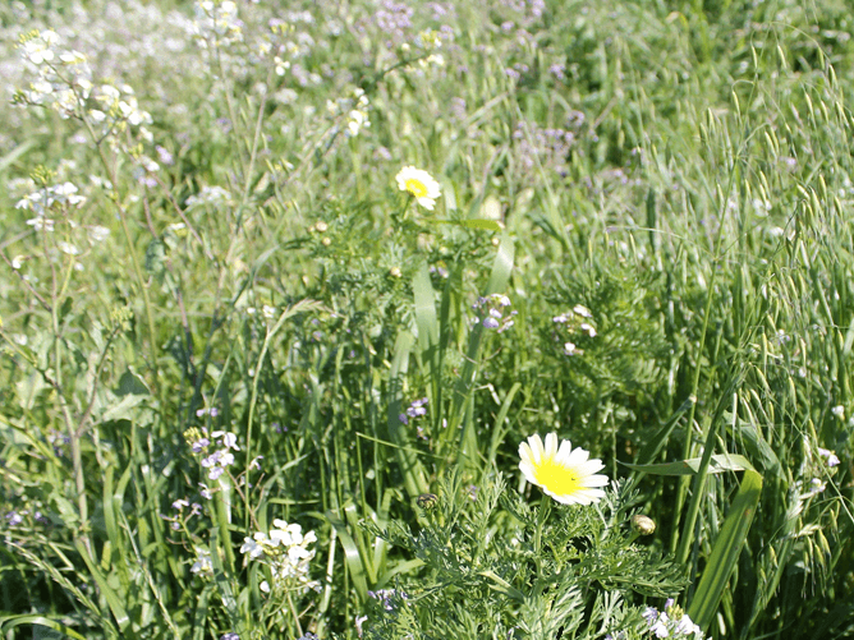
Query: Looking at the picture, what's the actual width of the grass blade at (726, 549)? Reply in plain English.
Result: Measured across, the grass blade at (726, 549) comes to 0.7 in.
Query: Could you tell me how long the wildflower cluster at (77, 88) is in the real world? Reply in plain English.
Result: The estimate for the length of the wildflower cluster at (77, 88) is 4.9 in.
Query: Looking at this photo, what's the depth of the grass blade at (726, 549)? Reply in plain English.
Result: The estimated depth of the grass blade at (726, 549) from the camera is 27.3 in.
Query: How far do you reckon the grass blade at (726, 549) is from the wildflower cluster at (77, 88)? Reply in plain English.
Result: The actual distance between the grass blade at (726, 549) and the wildflower cluster at (77, 88) is close to 23.5 in.
